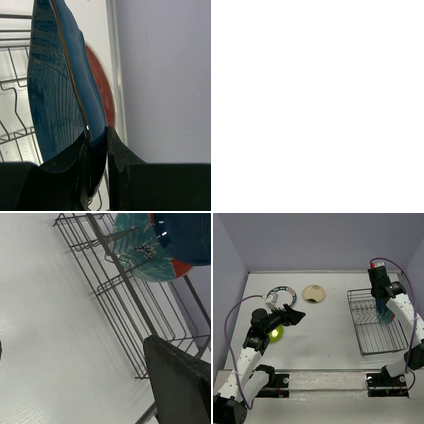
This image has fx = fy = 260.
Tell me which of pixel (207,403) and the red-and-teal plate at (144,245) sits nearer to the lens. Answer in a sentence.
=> Pixel (207,403) is in front.
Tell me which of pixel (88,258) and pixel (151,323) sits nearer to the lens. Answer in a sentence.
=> Pixel (151,323) is in front.
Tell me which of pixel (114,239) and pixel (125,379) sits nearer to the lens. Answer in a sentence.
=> Pixel (125,379) is in front.
